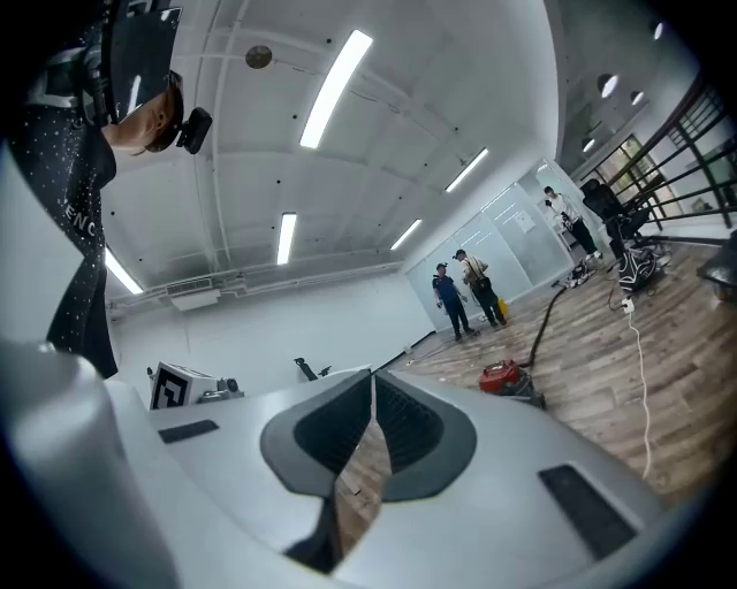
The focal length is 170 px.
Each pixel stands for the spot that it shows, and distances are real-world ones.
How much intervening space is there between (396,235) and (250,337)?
522.8 cm

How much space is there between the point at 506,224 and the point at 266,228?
5.61m

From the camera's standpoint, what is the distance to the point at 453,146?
3.16 metres

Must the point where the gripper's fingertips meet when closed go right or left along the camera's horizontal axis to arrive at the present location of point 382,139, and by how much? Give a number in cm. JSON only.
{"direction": "right", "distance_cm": 24.4}

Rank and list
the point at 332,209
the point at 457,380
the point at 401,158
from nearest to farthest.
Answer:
the point at 457,380 < the point at 401,158 < the point at 332,209

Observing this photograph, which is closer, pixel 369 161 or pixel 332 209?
pixel 369 161

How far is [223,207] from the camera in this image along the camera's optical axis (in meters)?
2.29

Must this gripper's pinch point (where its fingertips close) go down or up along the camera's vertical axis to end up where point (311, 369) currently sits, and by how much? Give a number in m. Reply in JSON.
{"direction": "down", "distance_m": 1.793}

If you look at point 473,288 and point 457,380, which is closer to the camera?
point 457,380

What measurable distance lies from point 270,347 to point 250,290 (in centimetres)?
135.2

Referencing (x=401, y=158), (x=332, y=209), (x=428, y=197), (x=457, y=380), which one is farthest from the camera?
(x=428, y=197)

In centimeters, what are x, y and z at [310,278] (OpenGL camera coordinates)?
(-147.1, 29.5, -414.5)

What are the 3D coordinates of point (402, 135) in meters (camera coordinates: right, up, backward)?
(0.621, 2.998, -2.652)

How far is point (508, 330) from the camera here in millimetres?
2325

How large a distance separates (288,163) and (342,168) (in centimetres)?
104.9

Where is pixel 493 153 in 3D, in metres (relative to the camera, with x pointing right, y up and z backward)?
(3.123, 3.488, -3.157)

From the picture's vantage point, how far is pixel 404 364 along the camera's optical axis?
3988 mm

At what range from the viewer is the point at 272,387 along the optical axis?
317.9cm

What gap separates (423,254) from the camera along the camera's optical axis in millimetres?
5733

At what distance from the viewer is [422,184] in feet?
13.54

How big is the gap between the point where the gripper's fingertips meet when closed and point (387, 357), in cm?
508.9

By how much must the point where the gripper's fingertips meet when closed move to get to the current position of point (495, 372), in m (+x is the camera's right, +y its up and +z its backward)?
(0.737, -0.421, -0.723)

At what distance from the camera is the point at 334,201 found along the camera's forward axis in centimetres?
366.7

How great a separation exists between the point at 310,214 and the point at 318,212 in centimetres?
19.5

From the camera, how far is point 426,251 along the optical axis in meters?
5.60

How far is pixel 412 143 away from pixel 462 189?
2124 mm

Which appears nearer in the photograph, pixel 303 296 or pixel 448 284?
pixel 448 284
